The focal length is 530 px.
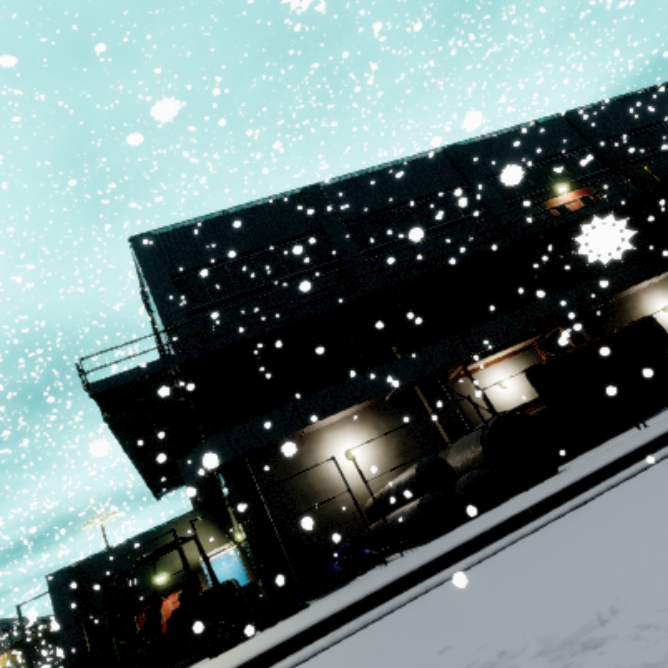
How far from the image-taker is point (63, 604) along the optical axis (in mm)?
22160

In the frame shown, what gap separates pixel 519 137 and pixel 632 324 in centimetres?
1853

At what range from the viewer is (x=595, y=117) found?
30427 mm

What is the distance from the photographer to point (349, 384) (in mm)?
19120

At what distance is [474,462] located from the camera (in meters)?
14.6

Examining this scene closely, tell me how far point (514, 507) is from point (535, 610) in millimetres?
5214

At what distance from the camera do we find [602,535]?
5024mm

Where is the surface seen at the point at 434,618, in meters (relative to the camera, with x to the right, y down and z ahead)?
(0.87, 2.55, 4.99)

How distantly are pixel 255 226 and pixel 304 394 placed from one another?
8.01 meters

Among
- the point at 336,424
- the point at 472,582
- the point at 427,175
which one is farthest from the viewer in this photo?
the point at 427,175

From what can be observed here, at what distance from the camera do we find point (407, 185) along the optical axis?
25.8 metres

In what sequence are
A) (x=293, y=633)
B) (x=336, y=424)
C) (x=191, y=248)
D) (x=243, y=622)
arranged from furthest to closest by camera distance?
(x=191, y=248) → (x=336, y=424) → (x=243, y=622) → (x=293, y=633)

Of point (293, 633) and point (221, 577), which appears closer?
point (293, 633)

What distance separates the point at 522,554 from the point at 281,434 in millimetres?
12430

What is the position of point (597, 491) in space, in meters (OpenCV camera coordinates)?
(3.52, 2.11, 7.66)

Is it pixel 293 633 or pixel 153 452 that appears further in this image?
pixel 153 452

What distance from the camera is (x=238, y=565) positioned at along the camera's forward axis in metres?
22.6

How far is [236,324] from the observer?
68.3 ft

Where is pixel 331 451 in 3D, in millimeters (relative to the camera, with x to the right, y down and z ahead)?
(-177, 4161, 19310)

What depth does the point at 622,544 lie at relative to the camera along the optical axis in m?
4.32

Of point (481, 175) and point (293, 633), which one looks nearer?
point (293, 633)

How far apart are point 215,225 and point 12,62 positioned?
1928 cm

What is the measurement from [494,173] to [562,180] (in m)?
3.65
